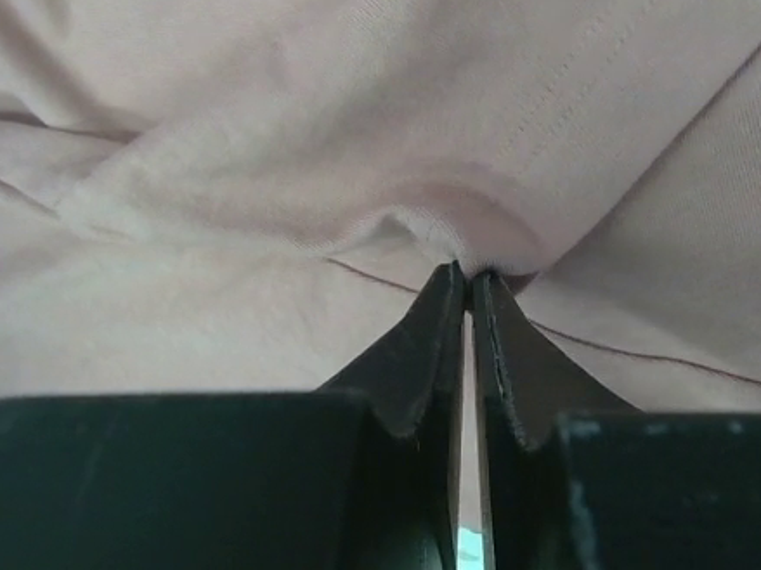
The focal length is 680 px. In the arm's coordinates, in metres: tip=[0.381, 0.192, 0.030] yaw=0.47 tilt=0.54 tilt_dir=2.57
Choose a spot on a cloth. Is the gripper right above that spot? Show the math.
Cloth: pixel (271, 45)
Going straight down, the gripper lands at: (488, 248)
Offset right in the image ~ -0.052 m
Offset up in the image ~ 0.046 m
Image right, in the arm's axes = (cos(yaw), sin(yaw)) = (cos(0.47), sin(0.47)) = (0.892, 0.453)
Image up, in the arm's axes = (-sin(yaw), cos(yaw)) = (-0.453, 0.892)
Move = offset right * image right + offset up * image up = -0.052 * (0.892, 0.453) + 0.046 * (-0.453, 0.892) = (-0.067, 0.017) m
Target = tip + move = (0.381, 0.192) + (-0.067, 0.017) = (0.314, 0.209) m
Distance to move = sqrt((-0.067)**2 + 0.017**2) = 0.069 m
Lined up (within 0.02 m)? 0.069 >= 0.02, so no
